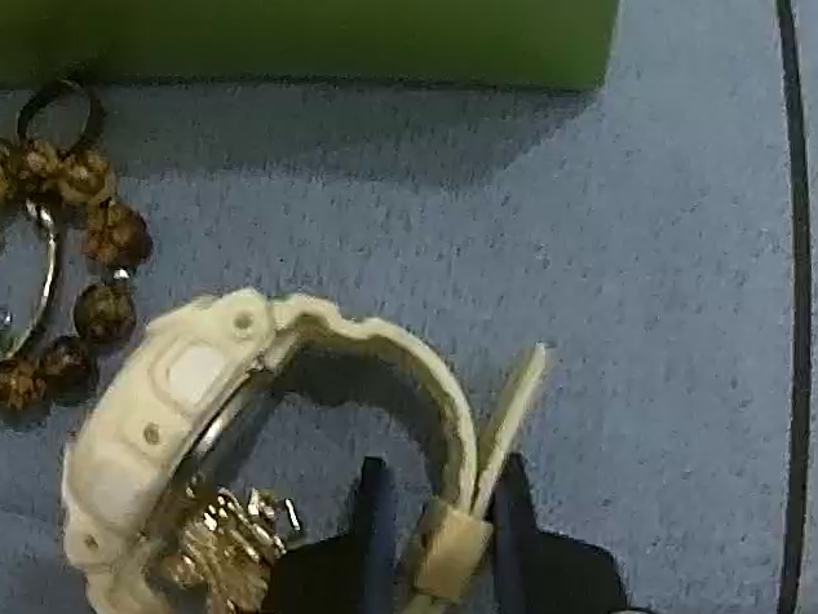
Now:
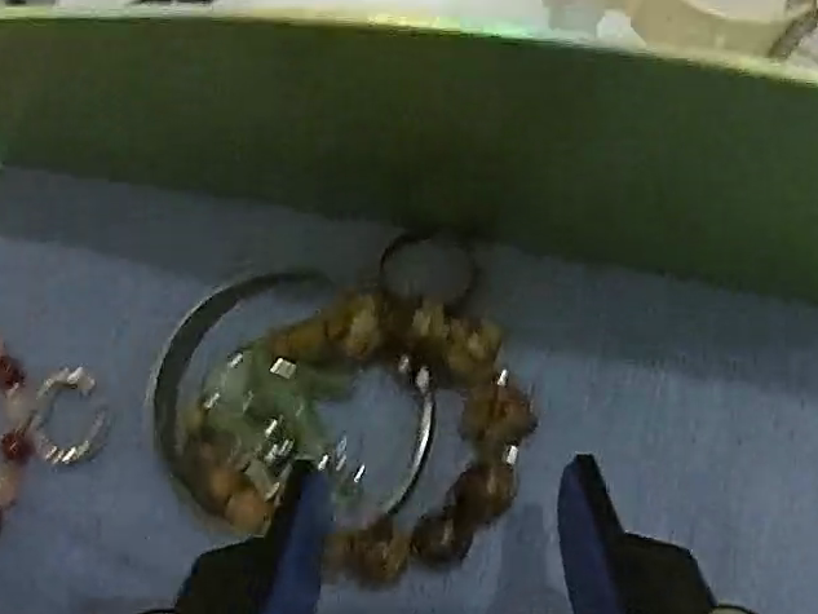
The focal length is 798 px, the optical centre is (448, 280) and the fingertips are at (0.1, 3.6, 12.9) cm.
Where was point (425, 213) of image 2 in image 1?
[62, 63]
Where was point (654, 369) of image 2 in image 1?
[260, 176]
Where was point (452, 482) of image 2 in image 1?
[73, 308]
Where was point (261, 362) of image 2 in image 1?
out of view
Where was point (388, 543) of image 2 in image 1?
[12, 371]
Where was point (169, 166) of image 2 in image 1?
out of view
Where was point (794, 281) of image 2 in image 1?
[405, 58]
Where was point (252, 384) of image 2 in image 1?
out of view
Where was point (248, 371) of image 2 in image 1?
out of view
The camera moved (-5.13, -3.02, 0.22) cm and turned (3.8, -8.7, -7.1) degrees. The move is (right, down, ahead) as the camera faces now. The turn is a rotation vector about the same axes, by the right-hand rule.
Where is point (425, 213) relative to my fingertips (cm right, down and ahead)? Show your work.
Match in image 1: (62, 63)
Lens distortion: too large to triangulate
Estimated depth ≈ 16.2 cm
Right of the camera = (x - centre x) × depth / focal length = (425 - 448) × 16.2 / 798 = -0.5 cm
Down from the camera = (y - centre y) × depth / focal length = (213 - 280) × 16.2 / 798 = -1.4 cm
From the fingertips = (right, down, depth) - fingertips = (-0.5, -1.4, 16.2) - (0.1, 3.6, 12.9) = (-0.6, -5.0, 3.3) cm
Between the fingers? no
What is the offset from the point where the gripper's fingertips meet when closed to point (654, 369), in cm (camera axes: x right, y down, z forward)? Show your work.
Match in image 1: (260, 176)
Lens distortion: small
Corrected for the turn = (260, 176) rotated by (-3.8, 8.7, 7.1) degrees = (396, 217)
Disparity in x = 396 - 654 = -258 px
Pixels from centre = 396 - 448 = -52 px
Depth = (focal length × move right - pixels from centre × move ahead) / disparity = (798 × (-5.13) - (-52) × 0.22) / (-258) = (-4093.74 - (-11.44)) / (-258) = -4082.3 / (-258) = 15.8 cm
Right of the camera = (x - centre x) × depth / focal length = (654 - 448) × 15.8 / 798 = 4.1 cm
Down from the camera = (y - centre y) × depth / focal length = (369 - 280) × 15.8 / 798 = 1.8 cm
From the fingertips = (right, down, depth) - fingertips = (4.1, 1.8, 15.8) - (0.1, 3.6, 12.9) = (4.0, -1.8, 2.9) cm
Between the fingers? no
